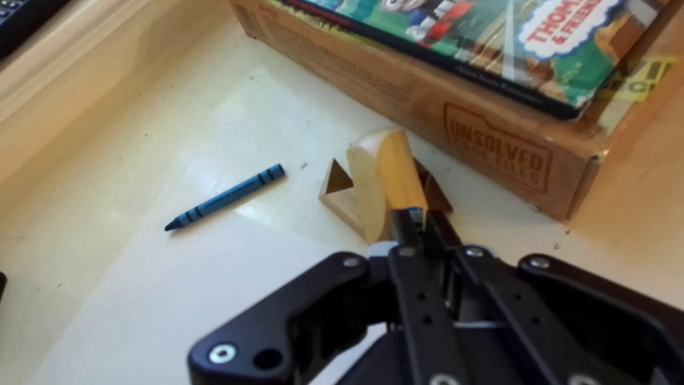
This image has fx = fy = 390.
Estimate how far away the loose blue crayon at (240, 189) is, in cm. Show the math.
True size ≈ 8.5 cm
Opposite edges: (165, 229), (283, 168)
Size in pixels = √((283 - 165)² + (229 - 168)²) = 133 px
Depth = focal length · true size / size in pixels = 390 · 8.5 / 133 = 24.9 cm
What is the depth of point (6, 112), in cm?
29.7
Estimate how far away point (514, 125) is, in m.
0.167
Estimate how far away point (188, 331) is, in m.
0.217
